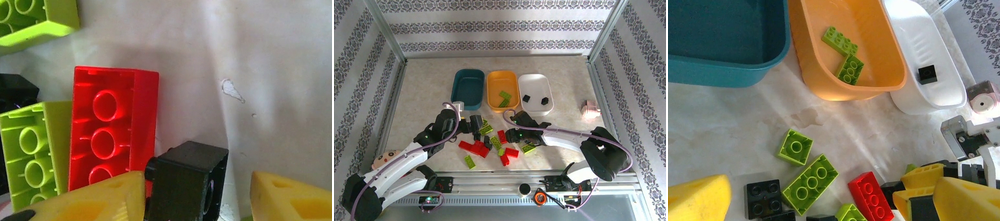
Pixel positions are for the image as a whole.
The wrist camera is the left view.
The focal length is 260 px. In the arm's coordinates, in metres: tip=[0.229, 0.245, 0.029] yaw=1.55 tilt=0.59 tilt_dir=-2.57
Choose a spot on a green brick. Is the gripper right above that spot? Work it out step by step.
Green brick: pixel (32, 150)
Going straight down, the gripper lands at: (198, 184)
Offset right in the image ≈ -0.084 m
Offset up in the image ≈ 0.006 m
Image right, in the arm's axes = (cos(yaw), sin(yaw)) = (cos(1.55), sin(1.55)) = (0.021, 1.000)
Image up, in the arm's axes = (-sin(yaw), cos(yaw)) = (-1.000, 0.021)
Move = offset right × image right + offset up × image up = -0.084 × (0.021, 1.000) + 0.006 × (-1.000, 0.021) = (-0.008, -0.084) m
Target = tip + move = (0.229, 0.245) + (-0.008, -0.084) = (0.221, 0.161) m
Length of the move = √((-0.008)² + (-0.084)²) = 0.084 m
Lined up (within 0.02 m)? 0.084 ≥ 0.02, so no
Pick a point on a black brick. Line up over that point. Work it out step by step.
Black brick: pixel (184, 172)
Going straight down, the gripper lands at: (198, 184)
Offset right in the image ≈ -0.002 m
Offset up in the image ≈ 0.006 m
Image right, in the arm's axes = (cos(yaw), sin(yaw)) = (cos(1.55), sin(1.55)) = (0.021, 1.000)
Image up, in the arm's axes = (-sin(yaw), cos(yaw)) = (-1.000, 0.021)
Move = offset right × image right + offset up × image up = -0.002 × (0.021, 1.000) + 0.006 × (-1.000, 0.021) = (-0.006, -0.002) m
Target = tip + move = (0.229, 0.245) + (-0.006, -0.002) = (0.223, 0.243) m
Length of the move = √((-0.006)² + (-0.002)²) = 0.006 m
Lined up already (within 0.02 m)? 0.006 < 0.02, so yes
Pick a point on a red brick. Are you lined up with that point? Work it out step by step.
Red brick: pixel (108, 124)
Going straight down, the gripper lands at: (198, 184)
Offset right in the image ≈ -0.043 m
Offset up in the image ≈ 0.019 m
Image right, in the arm's axes = (cos(yaw), sin(yaw)) = (cos(1.55), sin(1.55)) = (0.021, 1.000)
Image up, in the arm's axes = (-sin(yaw), cos(yaw)) = (-1.000, 0.021)
Move = offset right × image right + offset up × image up = -0.043 × (0.021, 1.000) + 0.019 × (-1.000, 0.021) = (-0.020, -0.043) m
Target = tip + move = (0.229, 0.245) + (-0.020, -0.043) = (0.209, 0.202) m
Length of the move = √((-0.020)² + (-0.043)²) = 0.047 m
Lined up (within 0.02 m)? 0.047 ≥ 0.02, so no
